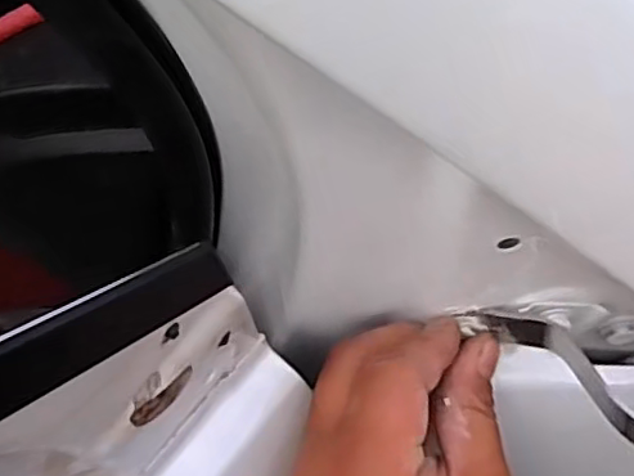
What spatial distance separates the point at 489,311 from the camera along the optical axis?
31.2cm

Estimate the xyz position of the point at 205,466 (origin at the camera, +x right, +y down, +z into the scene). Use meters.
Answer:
(-0.043, 0.086, 0.278)

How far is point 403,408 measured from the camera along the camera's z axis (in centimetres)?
27.0

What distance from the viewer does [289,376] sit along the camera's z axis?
306 millimetres

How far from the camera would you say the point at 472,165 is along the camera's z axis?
0.215 m

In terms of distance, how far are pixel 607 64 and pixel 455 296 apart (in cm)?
12.4

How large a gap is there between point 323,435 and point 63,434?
0.118m

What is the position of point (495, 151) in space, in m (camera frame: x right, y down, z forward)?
(0.047, -0.024, 0.215)

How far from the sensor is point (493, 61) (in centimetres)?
19.1

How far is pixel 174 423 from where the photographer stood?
0.264m

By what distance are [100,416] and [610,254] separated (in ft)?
0.565

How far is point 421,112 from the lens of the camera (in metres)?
0.193

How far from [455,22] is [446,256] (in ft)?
0.426

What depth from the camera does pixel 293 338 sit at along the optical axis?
0.345 m

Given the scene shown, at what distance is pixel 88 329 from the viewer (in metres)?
0.162

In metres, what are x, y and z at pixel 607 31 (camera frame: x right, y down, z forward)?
(0.070, -0.052, 0.201)

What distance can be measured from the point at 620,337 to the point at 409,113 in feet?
0.610
